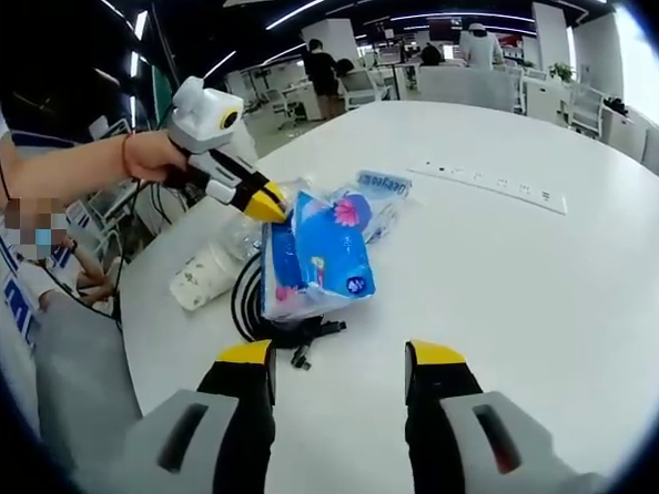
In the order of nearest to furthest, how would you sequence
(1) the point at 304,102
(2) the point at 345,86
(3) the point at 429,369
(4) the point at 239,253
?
(3) the point at 429,369 → (4) the point at 239,253 → (2) the point at 345,86 → (1) the point at 304,102

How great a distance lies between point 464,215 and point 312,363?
257mm

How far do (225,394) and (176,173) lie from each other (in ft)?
0.843

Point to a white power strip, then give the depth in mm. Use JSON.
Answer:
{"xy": [488, 183], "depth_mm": 305}

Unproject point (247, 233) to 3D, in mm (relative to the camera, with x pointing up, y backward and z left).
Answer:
(19, -312, 113)

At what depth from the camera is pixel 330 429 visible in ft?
0.481

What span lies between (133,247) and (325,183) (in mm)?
2287

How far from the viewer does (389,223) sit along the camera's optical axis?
0.288 meters

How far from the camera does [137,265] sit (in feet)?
1.398

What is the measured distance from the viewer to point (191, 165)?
210 millimetres

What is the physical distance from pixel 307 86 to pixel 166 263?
14.054ft

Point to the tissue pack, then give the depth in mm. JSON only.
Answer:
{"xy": [321, 258], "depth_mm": 200}

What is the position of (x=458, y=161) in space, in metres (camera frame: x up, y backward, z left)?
(0.160, -0.372, -0.243)

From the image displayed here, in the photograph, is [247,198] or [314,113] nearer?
[247,198]

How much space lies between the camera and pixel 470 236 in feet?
0.805

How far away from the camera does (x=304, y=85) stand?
139.13 inches

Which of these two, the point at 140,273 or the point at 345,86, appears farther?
the point at 345,86

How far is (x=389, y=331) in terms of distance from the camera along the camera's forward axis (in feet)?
0.650

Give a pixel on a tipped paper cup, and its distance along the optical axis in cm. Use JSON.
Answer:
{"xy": [201, 278], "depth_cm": 24.6}

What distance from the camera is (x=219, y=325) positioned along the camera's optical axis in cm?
25.1
